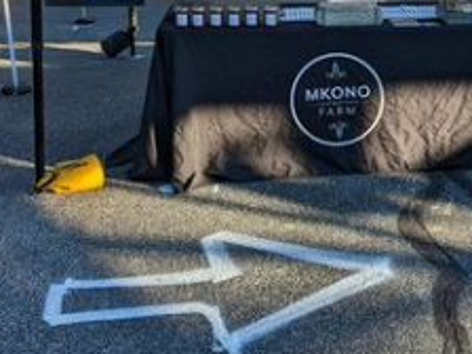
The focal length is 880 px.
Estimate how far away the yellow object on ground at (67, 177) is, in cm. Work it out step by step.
Endpoints: (36, 187), (105, 170)
True size ≈ 39.3 cm
Apparent size = √((105 − 36)² + (187 − 170)²) = 71 px
Depth = focal length × true size ÷ apparent size = 880 × 39.3 ÷ 71 = 487.1 cm
